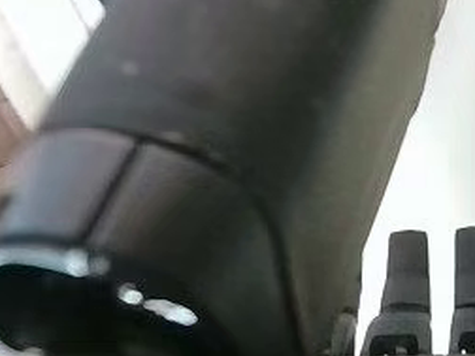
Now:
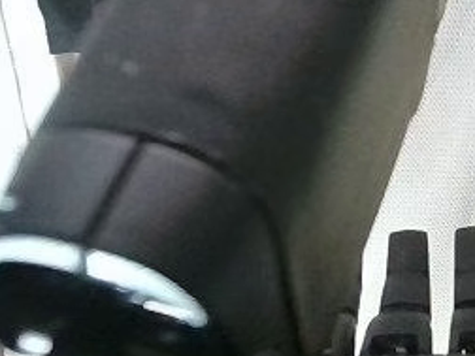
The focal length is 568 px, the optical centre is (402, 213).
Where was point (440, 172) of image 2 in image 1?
[453, 35]
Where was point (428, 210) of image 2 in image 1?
[455, 72]
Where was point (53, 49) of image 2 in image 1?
hidden
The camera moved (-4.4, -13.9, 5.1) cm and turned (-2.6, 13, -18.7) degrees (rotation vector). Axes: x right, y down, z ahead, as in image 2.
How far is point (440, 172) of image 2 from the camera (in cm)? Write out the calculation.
Same point in image 1: (453, 35)
Lens distortion: small
Corrected for the turn = (453, 35) rotated by (2.6, -13, 18.7) degrees = (385, 13)
Disparity in y = 13 - 172 = -159 px
Pixels from centre = 13 - 213 = -200 px
Depth = (focal length · move down - pixels from centre · move ahead) / disparity = (568 · (-13.9) - (-200) · 5.1) / (-159) = (-7895.2 - (-1020)) / (-159) = -6875.2 / (-159) = 43.2 cm
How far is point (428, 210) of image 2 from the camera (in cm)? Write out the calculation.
Same point in image 1: (455, 72)
Lens distortion: small
Corrected for the turn = (455, 72) rotated by (2.6, -13, 18.7) degrees = (375, 49)
Disparity in y = 49 - 210 = -161 px
Pixels from centre = 49 - 213 = -164 px
Depth = (focal length · move down - pixels from centre · move ahead) / disparity = (568 · (-13.9) - (-164) · 5.1) / (-161) = (-7895.2 - (-836.4)) / (-161) = -7058.8 / (-161) = 43.8 cm
